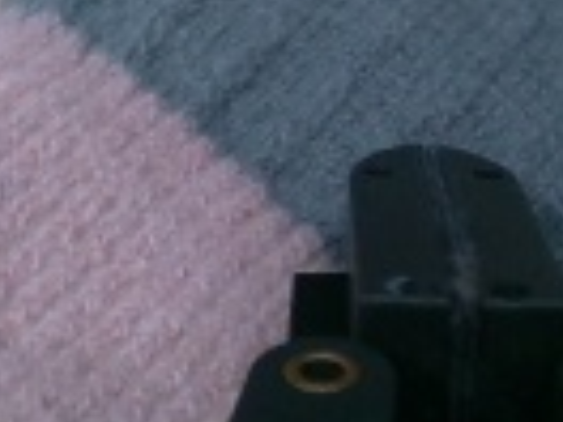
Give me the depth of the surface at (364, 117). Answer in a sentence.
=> In camera coordinates, the surface at (364, 117) has a depth of 10.9 cm.
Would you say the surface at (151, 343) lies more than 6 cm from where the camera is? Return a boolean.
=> true
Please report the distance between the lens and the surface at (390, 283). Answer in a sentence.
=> The surface at (390, 283) lies at roughly 7.6 cm from the camera.
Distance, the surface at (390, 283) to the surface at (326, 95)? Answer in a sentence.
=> The actual distance between the surface at (390, 283) and the surface at (326, 95) is close to 4.0 cm.
